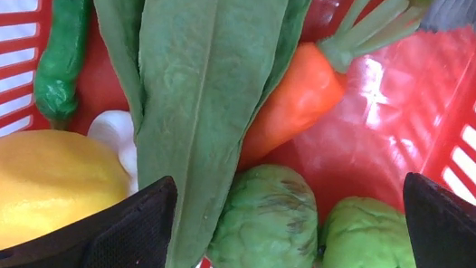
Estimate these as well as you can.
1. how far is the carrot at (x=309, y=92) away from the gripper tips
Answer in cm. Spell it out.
seven centimetres
